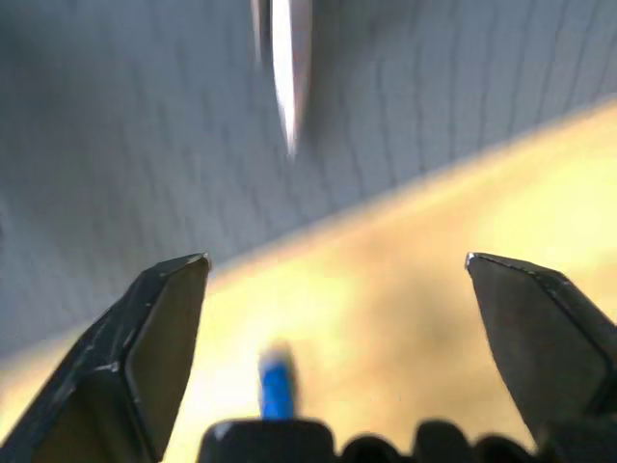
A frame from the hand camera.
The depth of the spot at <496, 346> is 9 centimeters.
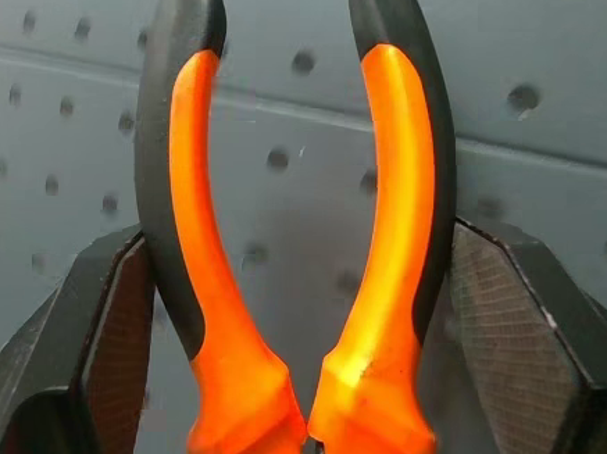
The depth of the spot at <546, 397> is 7 centimeters.
